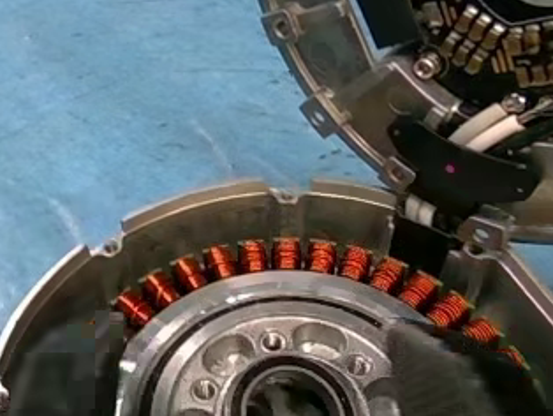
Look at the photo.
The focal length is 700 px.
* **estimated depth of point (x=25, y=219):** 17 cm
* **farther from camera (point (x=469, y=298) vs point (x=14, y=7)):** point (x=14, y=7)
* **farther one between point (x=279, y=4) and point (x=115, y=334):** point (x=279, y=4)
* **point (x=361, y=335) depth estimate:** 12 cm
